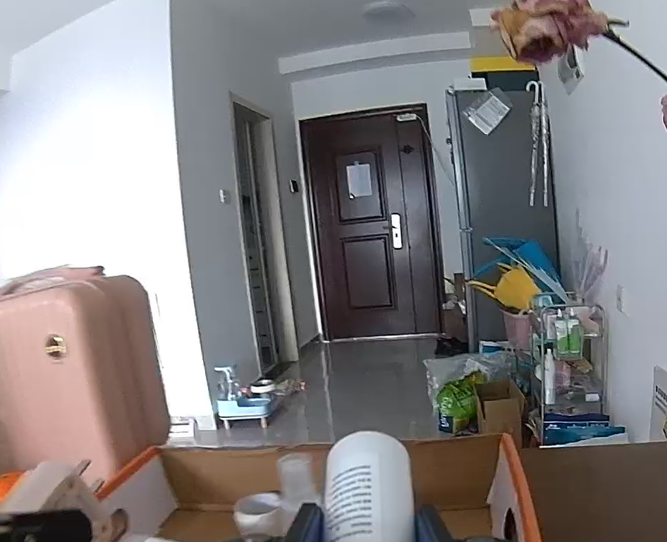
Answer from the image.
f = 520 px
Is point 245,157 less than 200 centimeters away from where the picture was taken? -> No.
